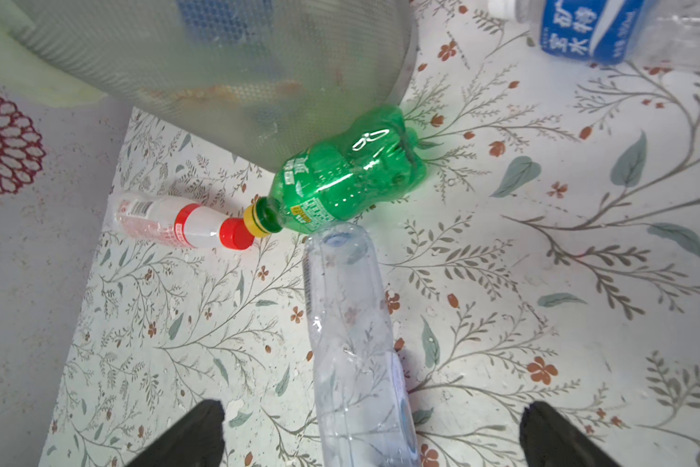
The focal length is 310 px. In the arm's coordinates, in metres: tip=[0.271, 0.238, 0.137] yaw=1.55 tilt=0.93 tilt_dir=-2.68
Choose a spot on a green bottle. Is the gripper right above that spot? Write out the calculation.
Green bottle: at (360, 169)
Spot straight below the gripper: (481, 388)
Error right in the picture ≈ -0.057 m
Error up in the picture ≈ 0.135 m
Picture right, in the arm's axes = (cos(yaw), sin(yaw)) = (cos(1.55), sin(1.55)) = (0.021, 1.000)
Picture up, in the arm's axes = (-sin(yaw), cos(yaw)) = (-1.000, 0.021)
Move = error right × picture right + error up × picture up = -0.057 × (0.021, 1.000) + 0.135 × (-1.000, 0.021) = (-0.136, -0.054) m
Target = tip + move = (0.271, 0.238) + (-0.136, -0.054) = (0.135, 0.184) m
Length of the move = √((-0.136)² + (-0.054)²) = 0.146 m
Lined up (within 0.02 m)? 0.146 ≥ 0.02, so no
